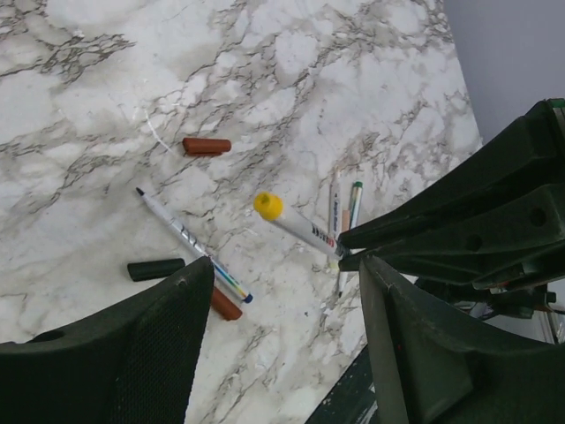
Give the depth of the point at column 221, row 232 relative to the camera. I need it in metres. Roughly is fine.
0.33 m.
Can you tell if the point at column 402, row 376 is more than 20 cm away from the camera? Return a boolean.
False
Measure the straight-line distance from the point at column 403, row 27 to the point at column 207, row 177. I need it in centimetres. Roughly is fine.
40 cm.
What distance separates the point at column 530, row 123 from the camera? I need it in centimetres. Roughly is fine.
15 cm.
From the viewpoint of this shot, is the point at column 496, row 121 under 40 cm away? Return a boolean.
False
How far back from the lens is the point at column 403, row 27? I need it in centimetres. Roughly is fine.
54 cm.
